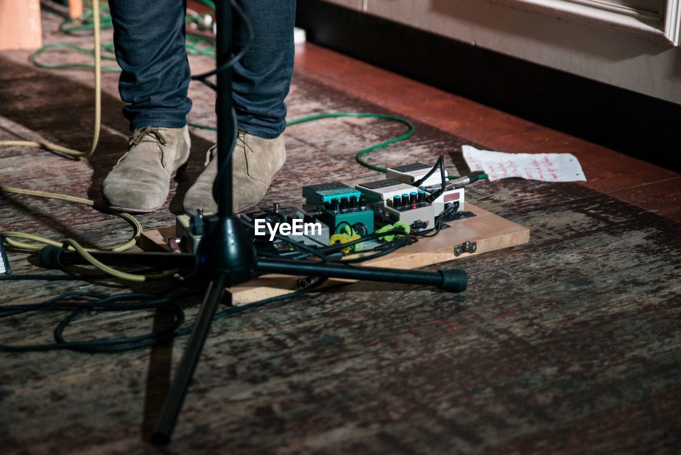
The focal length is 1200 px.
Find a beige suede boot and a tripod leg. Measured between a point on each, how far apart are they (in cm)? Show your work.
Beige suede boot: at (243, 172), depth ≈ 206.3 cm
Tripod leg: at (188, 362), depth ≈ 148.0 cm
Difference across the image ≈ 26.0 cm
Depth difference = 206.3 - 148.0 = 58.3 cm
Distance = √(difference across the image² + depth difference²) = √(26.0² + 58.3²) = 63.8 cm
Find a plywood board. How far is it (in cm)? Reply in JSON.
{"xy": [403, 258], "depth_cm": 180.4}
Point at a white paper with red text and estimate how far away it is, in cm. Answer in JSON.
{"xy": [525, 165], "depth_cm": 231.4}
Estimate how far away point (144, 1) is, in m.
2.038
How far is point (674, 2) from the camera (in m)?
2.221
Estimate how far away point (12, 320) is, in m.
1.684
